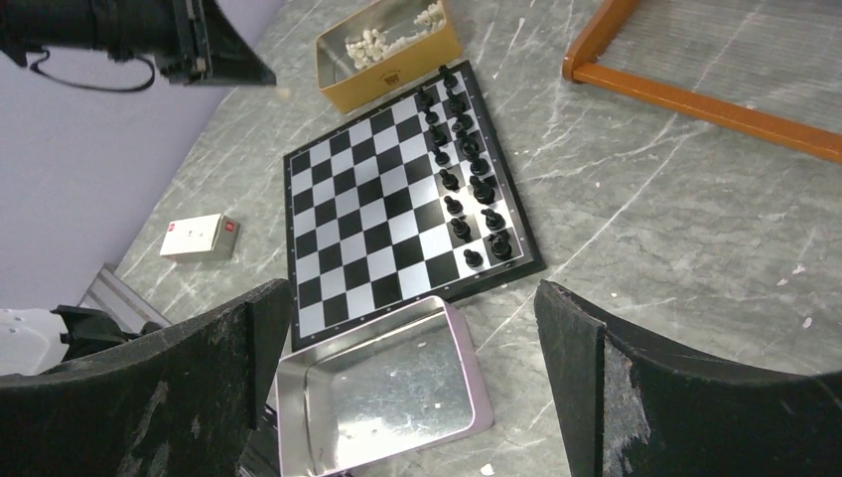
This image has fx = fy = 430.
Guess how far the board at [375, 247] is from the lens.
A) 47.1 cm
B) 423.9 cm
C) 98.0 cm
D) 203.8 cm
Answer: A)
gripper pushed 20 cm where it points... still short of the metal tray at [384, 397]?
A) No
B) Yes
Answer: A)
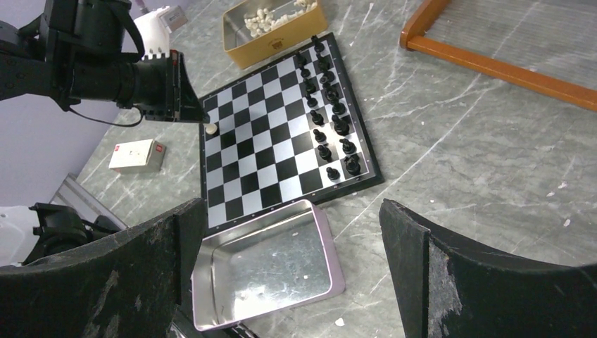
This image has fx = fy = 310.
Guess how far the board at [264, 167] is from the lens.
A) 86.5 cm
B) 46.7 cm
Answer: B)
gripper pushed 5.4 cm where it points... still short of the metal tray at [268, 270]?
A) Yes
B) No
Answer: A)
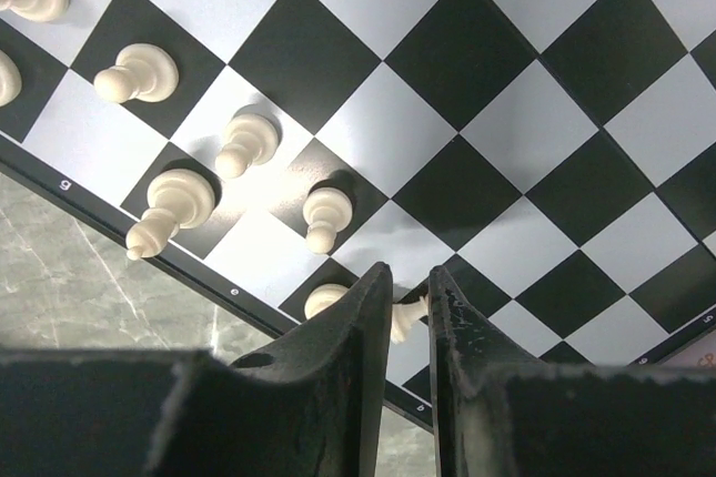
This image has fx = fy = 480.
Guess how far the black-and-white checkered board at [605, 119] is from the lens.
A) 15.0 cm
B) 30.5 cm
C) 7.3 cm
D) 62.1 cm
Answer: A)
